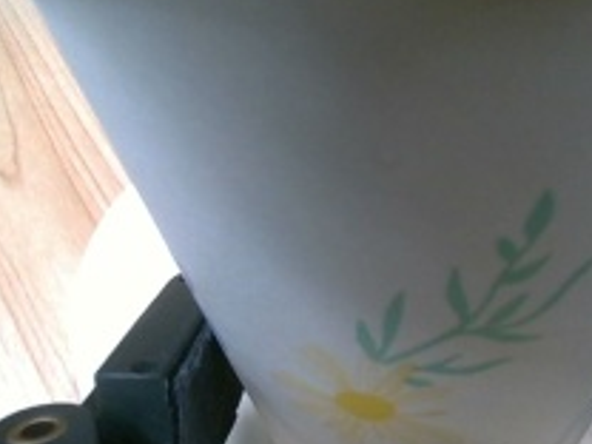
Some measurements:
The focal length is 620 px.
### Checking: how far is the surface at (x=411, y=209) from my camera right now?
Approx. 4.4 centimetres.

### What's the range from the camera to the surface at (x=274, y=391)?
Approx. 7.0 centimetres.

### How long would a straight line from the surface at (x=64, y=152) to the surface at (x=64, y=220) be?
Approx. 2.3 centimetres.

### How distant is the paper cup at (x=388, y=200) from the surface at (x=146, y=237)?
Approx. 11.0 centimetres.

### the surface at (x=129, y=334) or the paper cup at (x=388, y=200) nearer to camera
The paper cup at (x=388, y=200).

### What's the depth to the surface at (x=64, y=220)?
Approx. 15.8 centimetres.

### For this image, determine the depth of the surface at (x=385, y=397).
Approx. 6.1 centimetres.

